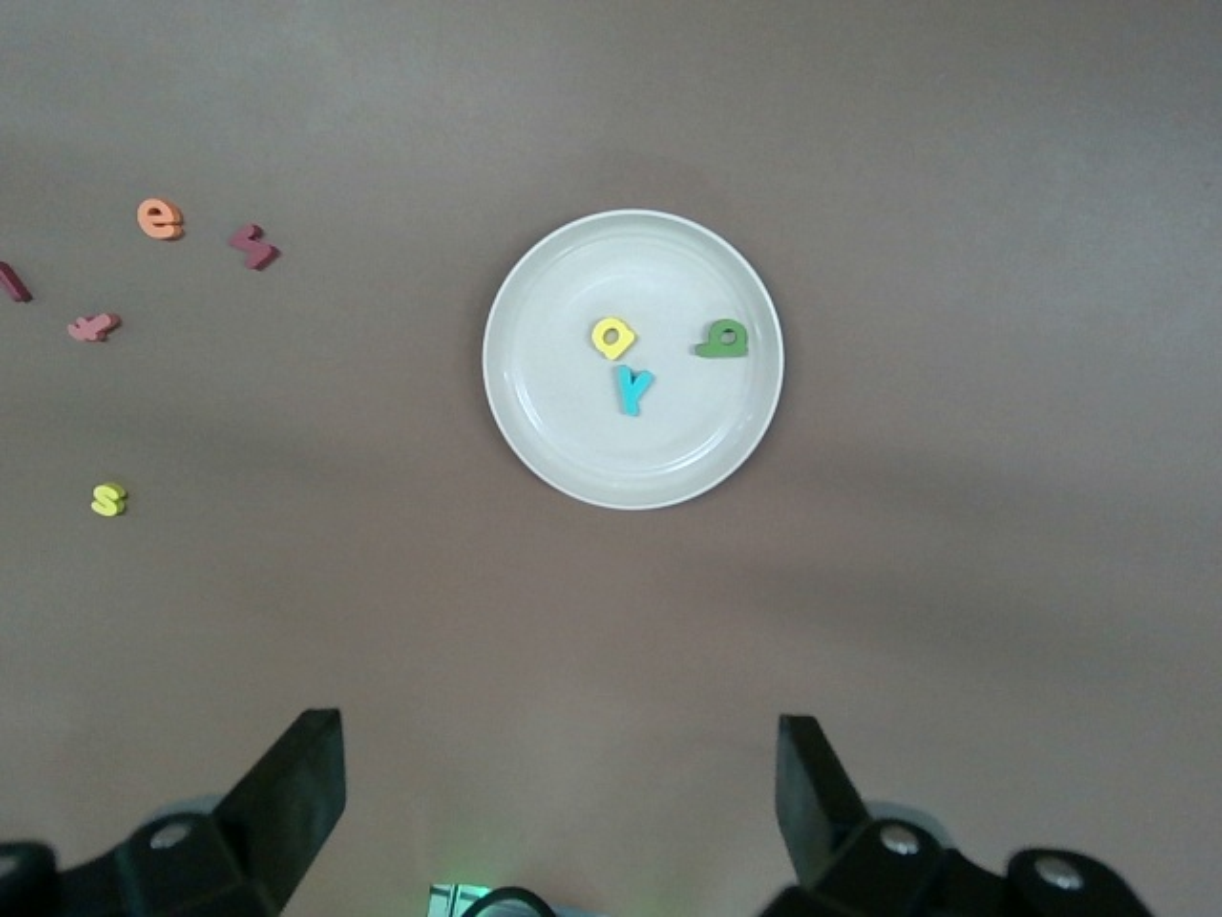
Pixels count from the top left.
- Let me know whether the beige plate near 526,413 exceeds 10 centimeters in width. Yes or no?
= Yes.
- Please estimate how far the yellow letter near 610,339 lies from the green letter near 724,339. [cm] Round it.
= 8
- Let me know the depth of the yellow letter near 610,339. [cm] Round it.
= 50
